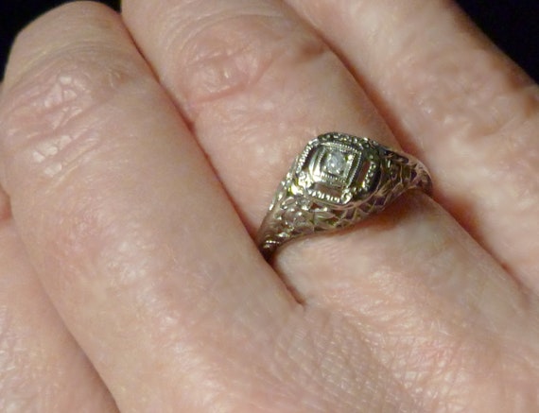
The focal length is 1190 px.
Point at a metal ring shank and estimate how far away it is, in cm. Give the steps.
Location: (327, 216)
Opposite edges: (259, 232), (424, 165)
Size in pixels = √((424 - 259)² + (232 - 165)²) = 178 px
Actual size ≈ 1.9 cm
Distance from the camera = focal length · actual size / size in pixels = 1190 · 1.9 / 178 = 12.7 cm
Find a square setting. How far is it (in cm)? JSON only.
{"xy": [334, 164], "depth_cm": 12.8}
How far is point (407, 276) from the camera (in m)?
0.130
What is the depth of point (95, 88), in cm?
13.7
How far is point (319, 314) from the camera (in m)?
0.130
